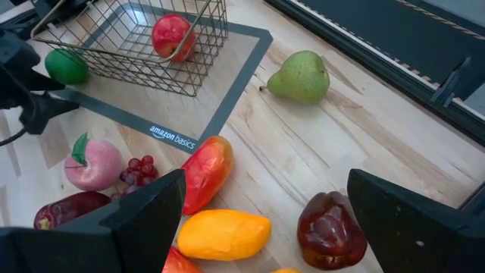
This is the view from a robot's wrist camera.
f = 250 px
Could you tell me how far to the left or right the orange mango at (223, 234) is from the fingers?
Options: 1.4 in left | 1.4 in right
1.4 in left
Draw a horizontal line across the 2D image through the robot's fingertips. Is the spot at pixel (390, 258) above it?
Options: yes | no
no
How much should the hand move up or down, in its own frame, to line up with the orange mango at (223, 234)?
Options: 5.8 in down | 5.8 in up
5.8 in down
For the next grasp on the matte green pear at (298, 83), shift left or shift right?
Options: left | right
right
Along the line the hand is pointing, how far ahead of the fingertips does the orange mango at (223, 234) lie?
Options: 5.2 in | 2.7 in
5.2 in
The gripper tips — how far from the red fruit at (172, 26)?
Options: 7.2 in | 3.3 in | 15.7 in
15.7 in
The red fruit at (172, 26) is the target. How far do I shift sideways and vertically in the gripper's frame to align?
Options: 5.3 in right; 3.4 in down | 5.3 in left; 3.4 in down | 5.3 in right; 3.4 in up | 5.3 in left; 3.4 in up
5.3 in left; 3.4 in up
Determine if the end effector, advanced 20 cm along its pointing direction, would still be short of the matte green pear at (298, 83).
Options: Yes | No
Yes
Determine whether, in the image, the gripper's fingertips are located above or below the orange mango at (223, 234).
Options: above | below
above
